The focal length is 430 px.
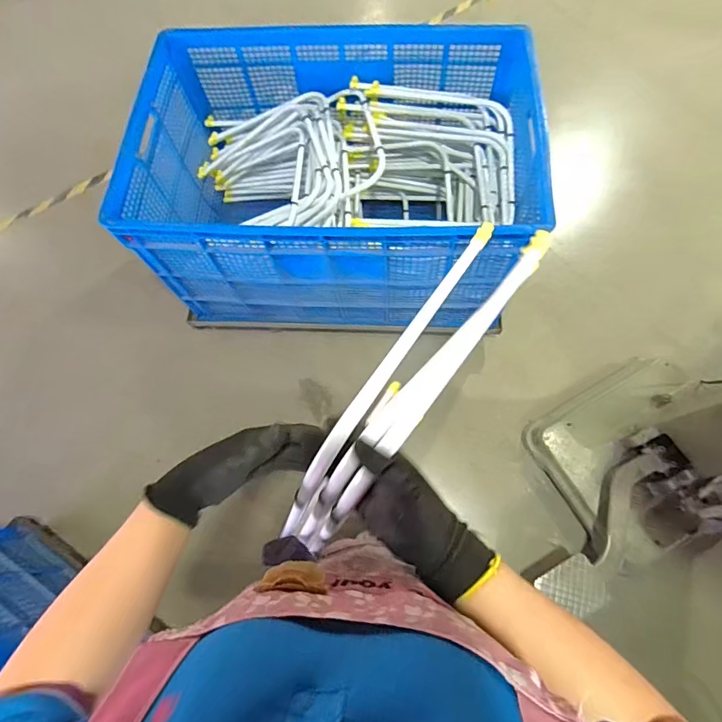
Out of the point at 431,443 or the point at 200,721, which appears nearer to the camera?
the point at 200,721

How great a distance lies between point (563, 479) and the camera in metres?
1.364

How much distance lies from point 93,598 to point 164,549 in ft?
0.198

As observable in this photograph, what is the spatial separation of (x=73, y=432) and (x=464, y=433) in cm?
184.5

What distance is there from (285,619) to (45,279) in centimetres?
236.1

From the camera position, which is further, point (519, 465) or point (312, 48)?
point (519, 465)

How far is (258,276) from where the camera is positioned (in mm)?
1205

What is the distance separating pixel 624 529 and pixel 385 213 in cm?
130.2

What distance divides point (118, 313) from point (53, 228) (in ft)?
1.477

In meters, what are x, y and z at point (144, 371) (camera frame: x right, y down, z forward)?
(-1.089, 0.049, 2.202)

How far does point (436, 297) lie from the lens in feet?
1.740

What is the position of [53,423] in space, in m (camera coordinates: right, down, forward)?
(-1.454, 0.292, 2.092)

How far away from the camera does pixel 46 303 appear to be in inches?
82.40

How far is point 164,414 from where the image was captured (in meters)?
2.217

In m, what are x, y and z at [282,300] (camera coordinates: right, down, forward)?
(-0.245, -0.193, 1.363)

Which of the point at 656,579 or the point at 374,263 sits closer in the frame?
the point at 374,263

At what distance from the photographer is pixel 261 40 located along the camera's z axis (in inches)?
48.56

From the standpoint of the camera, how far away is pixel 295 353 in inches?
81.11

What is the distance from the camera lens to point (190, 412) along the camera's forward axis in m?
2.238

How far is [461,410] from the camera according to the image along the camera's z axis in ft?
5.084

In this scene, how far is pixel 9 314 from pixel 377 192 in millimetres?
1840

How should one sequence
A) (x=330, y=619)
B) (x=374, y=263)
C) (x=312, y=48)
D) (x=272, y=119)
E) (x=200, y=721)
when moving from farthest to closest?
(x=272, y=119)
(x=312, y=48)
(x=374, y=263)
(x=330, y=619)
(x=200, y=721)

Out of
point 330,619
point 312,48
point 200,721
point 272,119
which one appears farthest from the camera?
point 272,119
